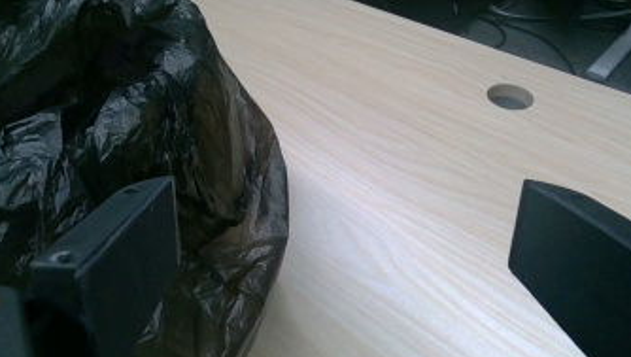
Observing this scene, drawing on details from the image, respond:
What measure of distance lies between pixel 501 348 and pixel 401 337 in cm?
6.8

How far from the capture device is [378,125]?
0.449 meters

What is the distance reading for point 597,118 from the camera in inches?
17.52

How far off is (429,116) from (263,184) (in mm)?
272

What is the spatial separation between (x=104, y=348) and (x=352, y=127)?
40.1cm

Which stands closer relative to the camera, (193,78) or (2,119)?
(193,78)

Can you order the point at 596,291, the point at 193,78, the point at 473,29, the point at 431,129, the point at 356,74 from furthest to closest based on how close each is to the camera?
the point at 473,29
the point at 356,74
the point at 431,129
the point at 193,78
the point at 596,291

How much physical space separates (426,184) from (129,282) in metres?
0.351

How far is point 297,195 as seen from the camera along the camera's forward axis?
0.387m

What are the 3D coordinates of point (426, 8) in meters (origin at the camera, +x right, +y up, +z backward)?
(0.474, 0.731, -1.751)

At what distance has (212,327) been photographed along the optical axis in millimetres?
207

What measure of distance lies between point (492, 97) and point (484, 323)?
11.31 inches

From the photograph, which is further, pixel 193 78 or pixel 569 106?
pixel 569 106

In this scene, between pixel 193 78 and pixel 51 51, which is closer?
pixel 193 78

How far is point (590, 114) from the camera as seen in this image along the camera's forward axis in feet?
1.477

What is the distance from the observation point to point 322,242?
0.352m

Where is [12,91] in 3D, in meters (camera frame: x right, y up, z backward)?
(-0.193, 0.055, -0.252)

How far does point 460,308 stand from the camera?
31.0cm

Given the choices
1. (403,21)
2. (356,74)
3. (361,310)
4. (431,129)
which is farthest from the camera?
(403,21)

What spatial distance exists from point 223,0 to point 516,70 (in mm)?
472

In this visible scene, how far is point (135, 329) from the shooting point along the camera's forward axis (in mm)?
72

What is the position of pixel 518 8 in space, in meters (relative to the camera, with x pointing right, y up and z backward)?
(0.975, 0.817, -1.964)

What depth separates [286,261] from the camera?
0.341 meters
